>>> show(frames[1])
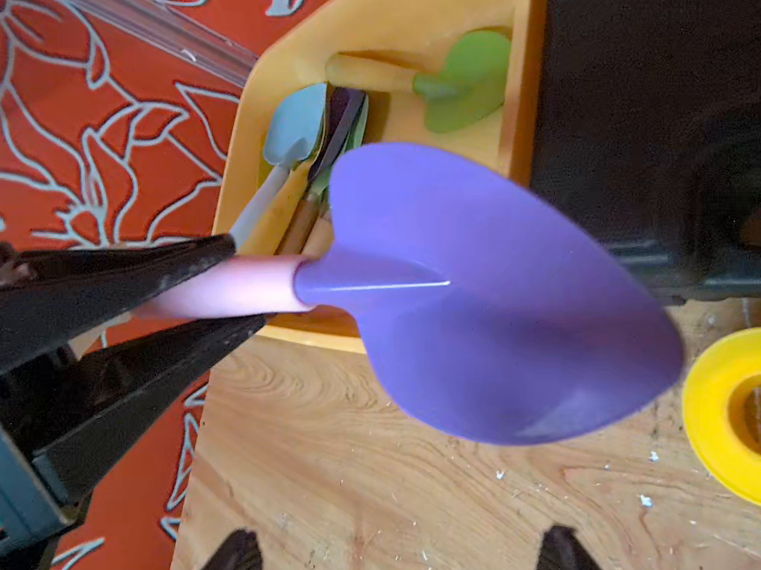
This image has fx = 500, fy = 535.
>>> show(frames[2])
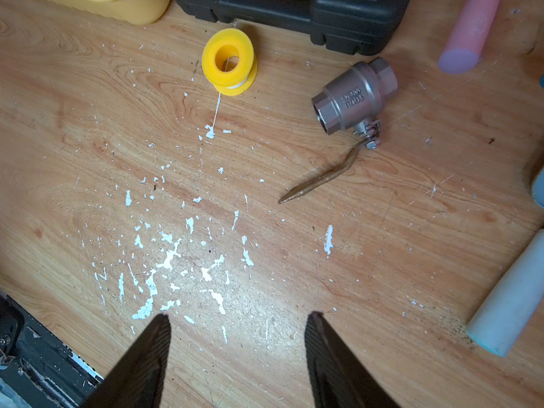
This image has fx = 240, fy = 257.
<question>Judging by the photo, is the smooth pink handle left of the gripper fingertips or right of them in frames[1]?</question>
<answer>left</answer>
